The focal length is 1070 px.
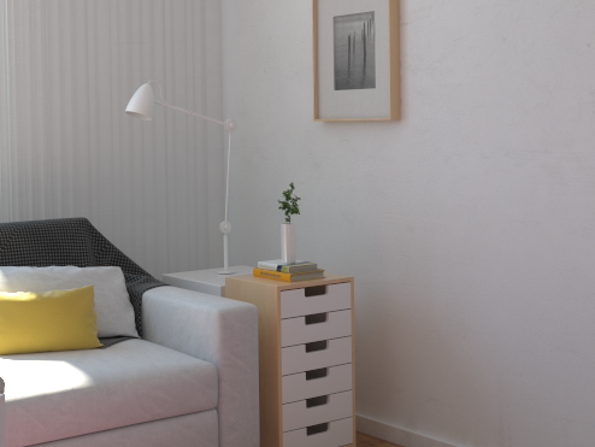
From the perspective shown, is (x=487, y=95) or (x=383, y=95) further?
(x=383, y=95)

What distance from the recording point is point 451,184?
3767mm

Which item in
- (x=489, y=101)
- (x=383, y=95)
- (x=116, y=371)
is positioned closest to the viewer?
(x=116, y=371)

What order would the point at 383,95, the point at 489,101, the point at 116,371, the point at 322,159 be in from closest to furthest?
the point at 116,371 < the point at 489,101 < the point at 383,95 < the point at 322,159

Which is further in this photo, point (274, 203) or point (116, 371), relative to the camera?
point (274, 203)

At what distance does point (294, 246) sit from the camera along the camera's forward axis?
12.5 feet

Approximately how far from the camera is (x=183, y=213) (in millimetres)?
4587

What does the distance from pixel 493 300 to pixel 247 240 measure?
1.37m

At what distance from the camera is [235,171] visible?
4.74 meters

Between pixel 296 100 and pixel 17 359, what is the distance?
5.44 feet

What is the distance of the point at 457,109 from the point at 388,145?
14.1 inches

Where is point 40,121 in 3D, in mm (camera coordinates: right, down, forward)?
(-1014, -402, 4136)

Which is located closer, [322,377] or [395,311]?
[322,377]

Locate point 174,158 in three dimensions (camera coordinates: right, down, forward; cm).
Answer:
(-53, -28, 453)

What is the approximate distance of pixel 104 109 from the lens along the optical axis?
14.1 feet

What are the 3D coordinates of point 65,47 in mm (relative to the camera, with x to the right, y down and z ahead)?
(-927, -703, 4189)

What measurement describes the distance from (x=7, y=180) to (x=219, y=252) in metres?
1.13

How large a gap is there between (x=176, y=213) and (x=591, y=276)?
1.86 metres

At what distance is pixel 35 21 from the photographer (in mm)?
4100

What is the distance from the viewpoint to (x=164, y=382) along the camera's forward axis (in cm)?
331

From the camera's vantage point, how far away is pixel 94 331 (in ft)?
11.5

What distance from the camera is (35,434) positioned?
3.04m

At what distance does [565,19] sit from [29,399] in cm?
198
